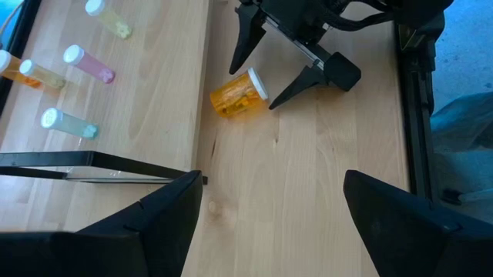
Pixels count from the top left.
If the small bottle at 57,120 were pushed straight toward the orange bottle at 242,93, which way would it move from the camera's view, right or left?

right

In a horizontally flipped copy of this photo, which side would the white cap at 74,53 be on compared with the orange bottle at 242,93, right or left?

right

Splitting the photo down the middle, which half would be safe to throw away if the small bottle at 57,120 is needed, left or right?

right

